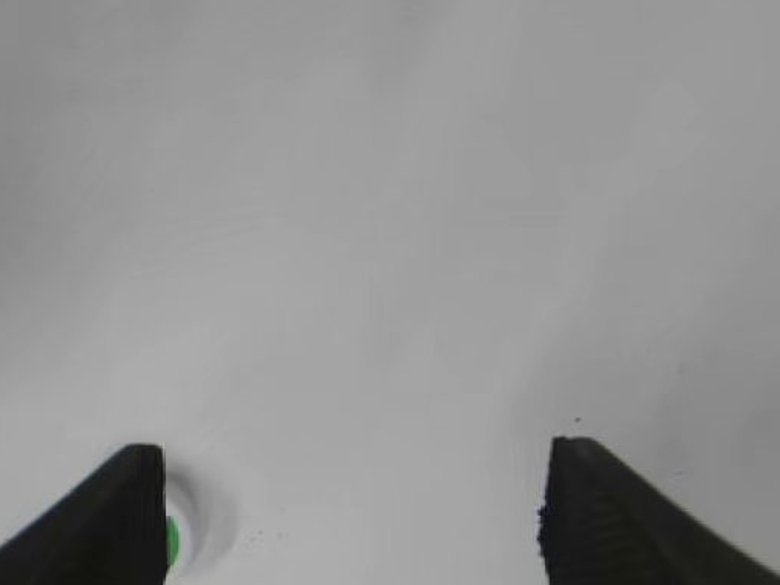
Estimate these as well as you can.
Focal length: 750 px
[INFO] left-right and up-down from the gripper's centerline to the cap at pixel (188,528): 4.7 cm left, then 6.3 cm down
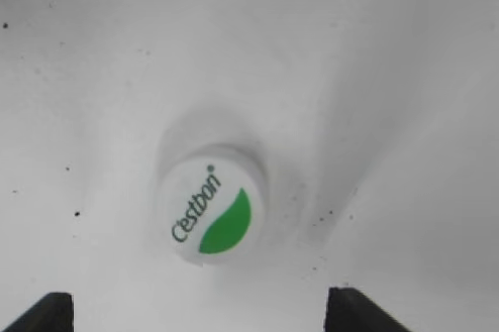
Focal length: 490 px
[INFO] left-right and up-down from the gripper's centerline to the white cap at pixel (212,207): 0.4 cm right, then 2.4 cm up
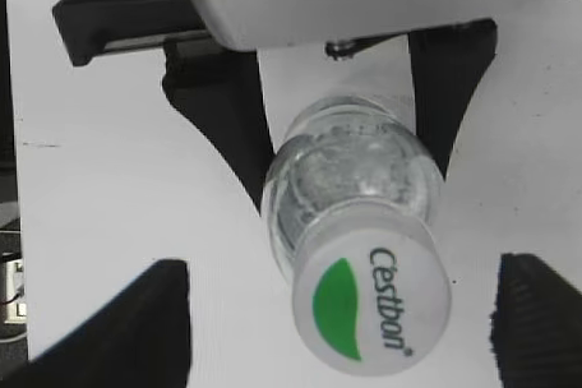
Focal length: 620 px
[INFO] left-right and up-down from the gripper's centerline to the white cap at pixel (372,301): 0.5 cm right, then 0.0 cm up
